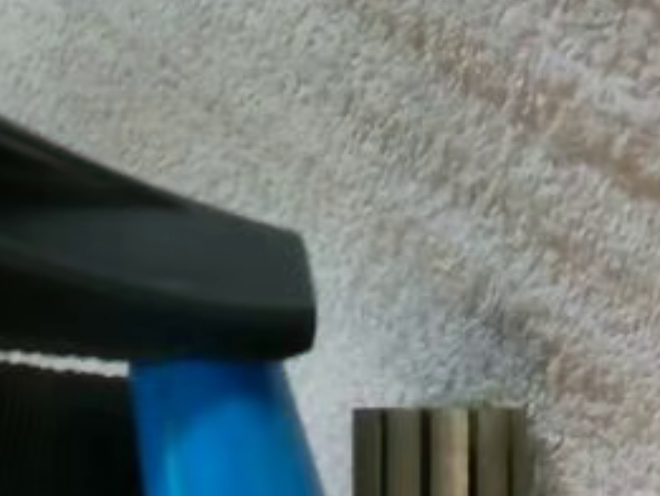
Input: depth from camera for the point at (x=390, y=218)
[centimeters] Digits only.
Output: 39.4
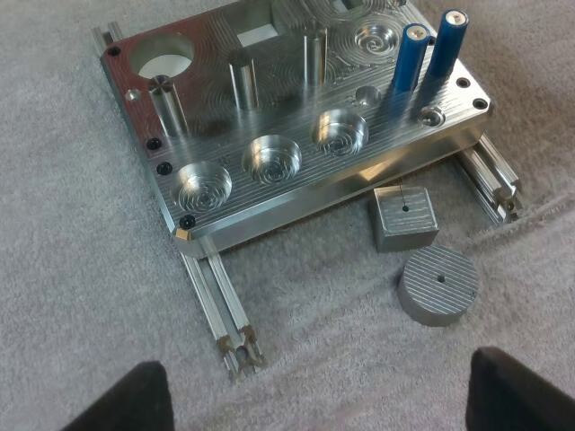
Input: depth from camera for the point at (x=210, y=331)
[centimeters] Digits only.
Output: 37.9
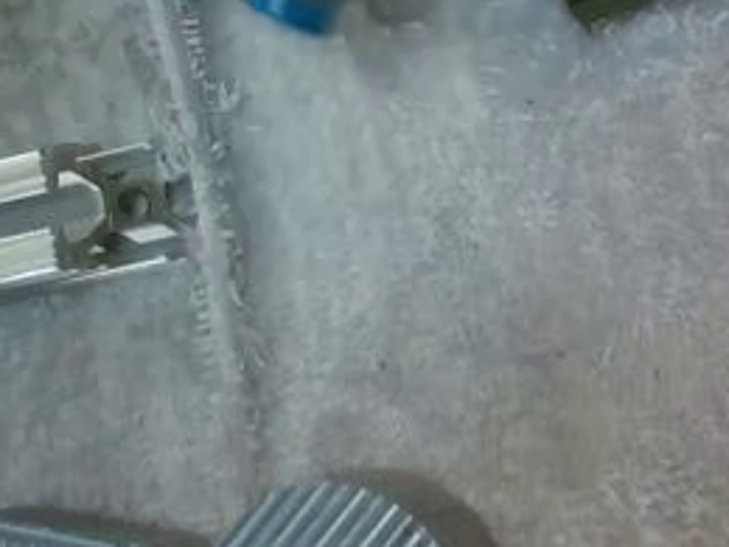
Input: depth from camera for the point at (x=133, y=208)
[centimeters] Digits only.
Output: 33.2
